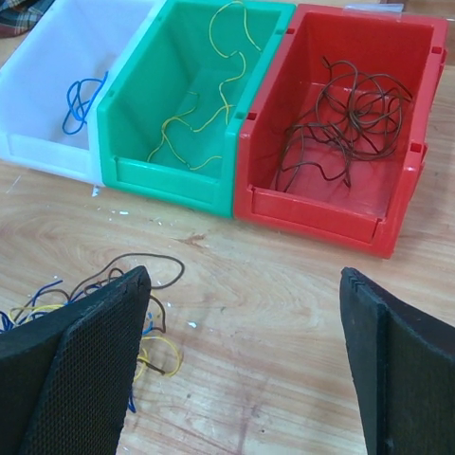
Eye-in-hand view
Does the green plastic bin at (174, 71) lie closer than 150 mm to the tips of the claw?
a: No
b: Yes
a
lateral delta fingertips to the red plastic bin at (390, 43)
a: left: 107 mm
b: right: 107 mm
b
Is the white plastic bin at (77, 47) on the left or right of the gripper as seen in the photo?
a: right
b: left
b
What is the remaining forward travel for the fingers to reach the white plastic bin at (77, 47)?
a: 181 mm
b: 331 mm
b
From the camera, how far is the red plastic bin at (390, 43)?
a: 323 mm
b: 220 mm
a
